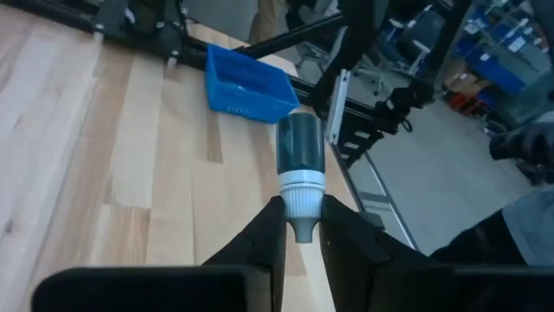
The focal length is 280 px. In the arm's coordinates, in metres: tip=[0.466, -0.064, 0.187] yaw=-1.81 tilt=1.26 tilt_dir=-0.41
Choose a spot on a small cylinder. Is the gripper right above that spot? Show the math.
Small cylinder: at (301, 160)
Spot straight below the gripper: (304, 207)
Offset right in the image ≈ -0.009 m
Offset up in the image ≈ 0.008 m
Image right, in the arm's axes = (cos(yaw), sin(yaw)) = (cos(-1.81), sin(-1.81)) = (-0.237, -0.972)
Image up, in the arm's axes = (-sin(yaw), cos(yaw)) = (0.972, -0.237)
Move = offset right × image right + offset up × image up = -0.009 × (-0.237, -0.972) + 0.008 × (0.972, -0.237) = (0.010, 0.007) m
Target = tip + move = (0.466, -0.064) + (0.010, 0.007) = (0.476, -0.057) m
Length of the move = √(0.010² + 0.007²) = 0.012 m
Lined up (within 0.02 m)? 0.012 < 0.02, so yes
